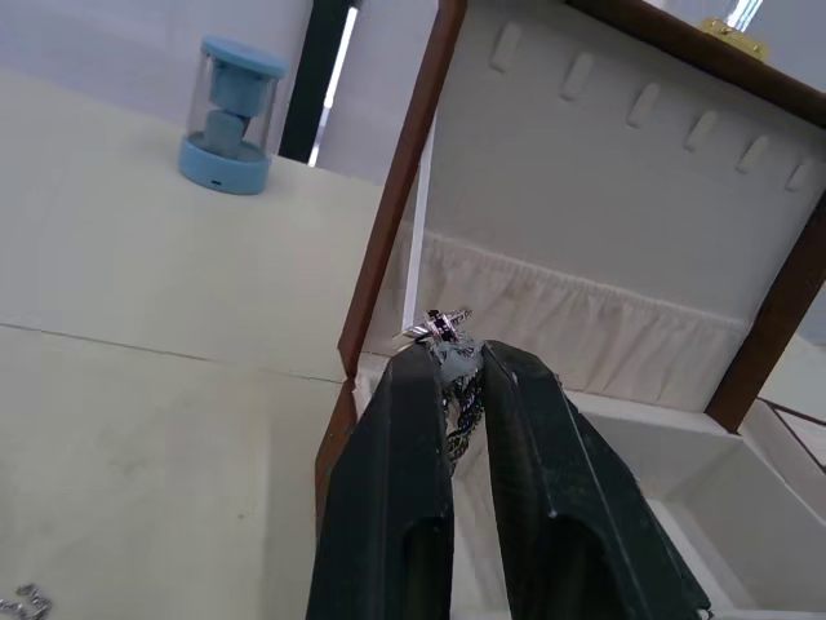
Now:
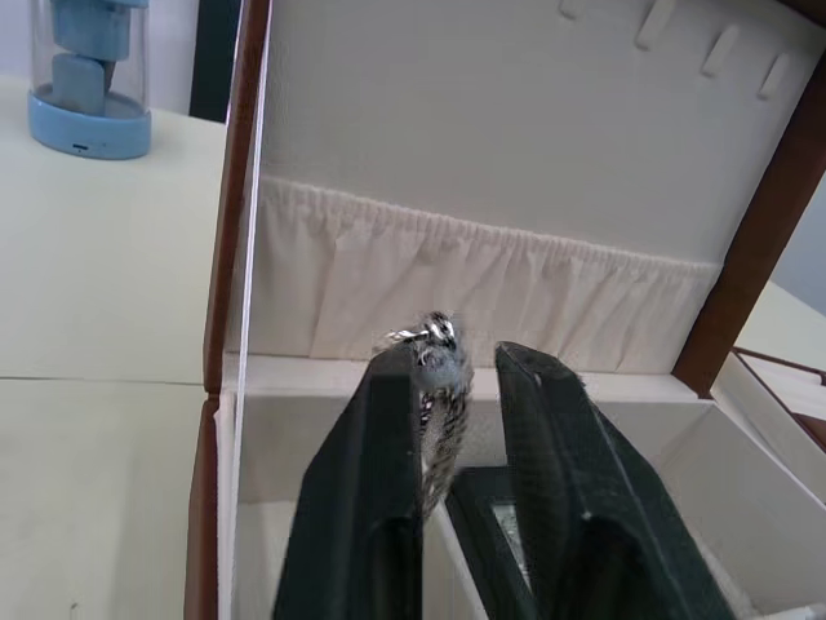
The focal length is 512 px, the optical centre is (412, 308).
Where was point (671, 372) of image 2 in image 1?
[705, 411]
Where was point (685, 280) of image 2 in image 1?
[719, 332]
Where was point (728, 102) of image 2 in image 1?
[760, 192]
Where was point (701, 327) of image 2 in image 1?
[732, 374]
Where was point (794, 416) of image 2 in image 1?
[822, 467]
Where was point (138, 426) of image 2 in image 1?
[275, 403]
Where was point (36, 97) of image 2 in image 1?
[189, 141]
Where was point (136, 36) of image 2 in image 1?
[272, 98]
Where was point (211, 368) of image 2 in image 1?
[352, 358]
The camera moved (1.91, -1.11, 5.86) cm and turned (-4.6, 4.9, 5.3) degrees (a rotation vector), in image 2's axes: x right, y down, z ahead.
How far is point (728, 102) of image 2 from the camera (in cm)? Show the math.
Match in image 1: (760, 192)
Lens distortion: small
Corrected for the turn = (760, 192) rotated by (4.6, -4.9, -5.3) degrees = (693, 126)
Shift in x = 693 − 728 = -35 px
Pixels from centre = 693 − 412 = 281 px
Depth = (focal length × move right − pixels from centre × move ahead) / shift = (512 × 1.91 − 281 × 5.86) / (-35) = (977.92 − 1646.66) / (-35) = -668.74 / (-35) = 19.1 cm
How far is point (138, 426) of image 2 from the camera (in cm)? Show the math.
Match in image 1: (275, 403)
Lens distortion: small
Corrected for the turn = (275, 403) rotated by (4.6, -4.9, -5.3) degrees = (237, 377)
Shift in x = 237 − 138 = 99 px
Pixels from centre = 237 − 412 = -175 px
Depth = (focal length × move right − pixels from centre × move ahead) / shift = (512 × 1.91 − (-175) × 5.86) / 99 = (977.92 − (-1025.5)) / 99 = 2003.42 / 99 = 20.2 cm
